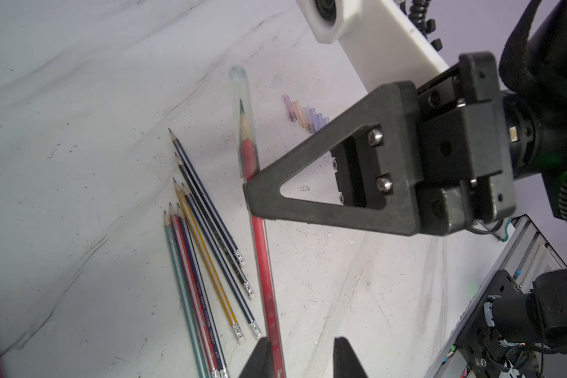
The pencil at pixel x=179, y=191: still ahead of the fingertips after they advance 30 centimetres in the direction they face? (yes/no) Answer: No.
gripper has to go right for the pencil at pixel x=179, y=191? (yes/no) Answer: No.
